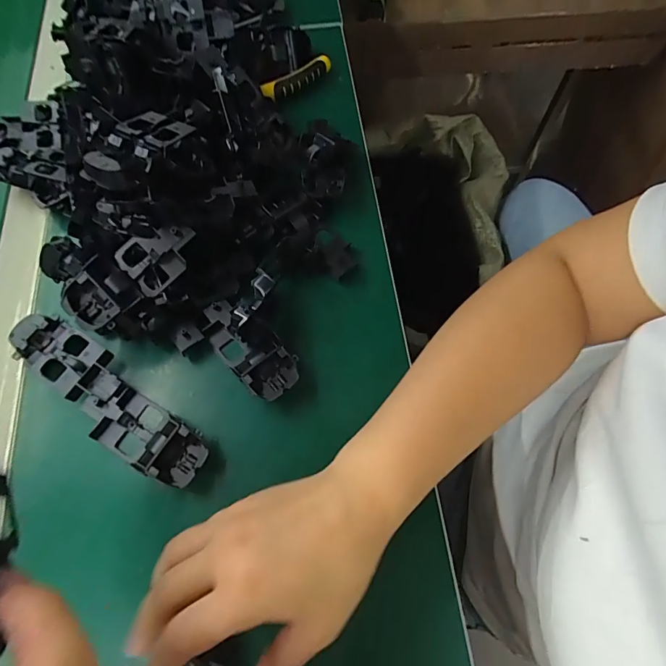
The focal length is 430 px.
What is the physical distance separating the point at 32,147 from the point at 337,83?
0.975 ft

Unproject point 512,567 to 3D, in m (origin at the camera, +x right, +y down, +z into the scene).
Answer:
(0.153, 0.199, 0.366)

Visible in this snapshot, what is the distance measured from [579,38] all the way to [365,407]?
0.768 meters

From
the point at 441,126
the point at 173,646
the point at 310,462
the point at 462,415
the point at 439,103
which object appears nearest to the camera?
the point at 173,646

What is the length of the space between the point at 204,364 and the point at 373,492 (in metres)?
0.174

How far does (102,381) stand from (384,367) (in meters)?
0.210

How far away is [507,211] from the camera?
0.704m

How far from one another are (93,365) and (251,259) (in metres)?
0.142

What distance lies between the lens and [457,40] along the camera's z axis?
2.312ft

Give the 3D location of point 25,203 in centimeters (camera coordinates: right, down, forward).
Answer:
(-27.6, -11.7, 38.7)

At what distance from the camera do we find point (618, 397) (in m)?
0.251

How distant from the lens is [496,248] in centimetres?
63.7

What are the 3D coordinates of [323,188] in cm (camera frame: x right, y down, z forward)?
(-0.8, -13.0, 38.9)

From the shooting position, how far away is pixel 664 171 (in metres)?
0.871

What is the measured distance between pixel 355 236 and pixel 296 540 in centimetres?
24.4

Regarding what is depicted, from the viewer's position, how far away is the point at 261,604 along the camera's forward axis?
0.206 m

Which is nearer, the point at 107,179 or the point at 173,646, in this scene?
the point at 173,646

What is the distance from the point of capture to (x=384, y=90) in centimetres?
82.3

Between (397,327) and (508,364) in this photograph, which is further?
(397,327)

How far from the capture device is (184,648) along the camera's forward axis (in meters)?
0.204

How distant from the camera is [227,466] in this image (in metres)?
0.310

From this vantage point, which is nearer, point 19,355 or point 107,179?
point 107,179

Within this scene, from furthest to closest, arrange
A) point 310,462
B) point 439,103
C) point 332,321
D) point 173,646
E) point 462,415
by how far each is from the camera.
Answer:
point 439,103 > point 332,321 > point 310,462 > point 462,415 > point 173,646
